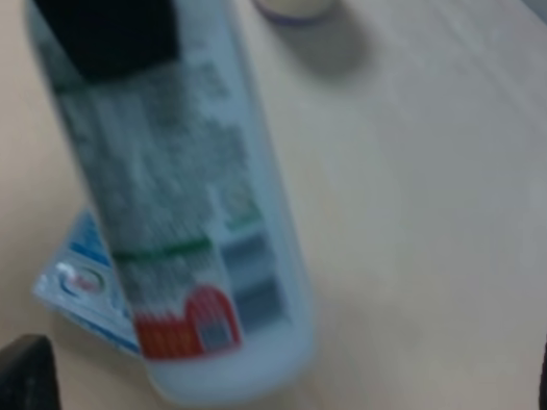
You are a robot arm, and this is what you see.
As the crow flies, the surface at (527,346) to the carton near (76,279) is 0.27 metres.
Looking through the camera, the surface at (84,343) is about 0.36 metres away.
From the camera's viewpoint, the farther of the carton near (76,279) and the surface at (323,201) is the surface at (323,201).
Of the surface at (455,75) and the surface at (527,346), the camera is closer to the surface at (527,346).
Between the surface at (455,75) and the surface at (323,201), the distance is 0.16 metres.
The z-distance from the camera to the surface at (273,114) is 0.44 metres.
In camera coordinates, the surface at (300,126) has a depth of 0.44 metres.
